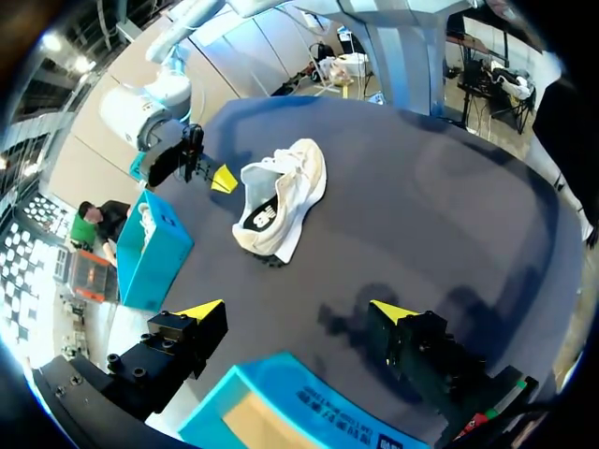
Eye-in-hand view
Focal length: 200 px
**Question:** Which is the more faraway one, the spot at <409, 235> or the spot at <163, 264>?
(a) the spot at <409, 235> (b) the spot at <163, 264>
**Answer:** (b)

**Question:** Please identify which of the spot at <377, 107> and the spot at <276, 74> is nearest the camera.
(a) the spot at <276, 74> (b) the spot at <377, 107>
**Answer:** (b)

**Question:** what depth is the spot at <366, 227> at
(a) 13.7 in (b) 19.4 in
**Answer:** (a)

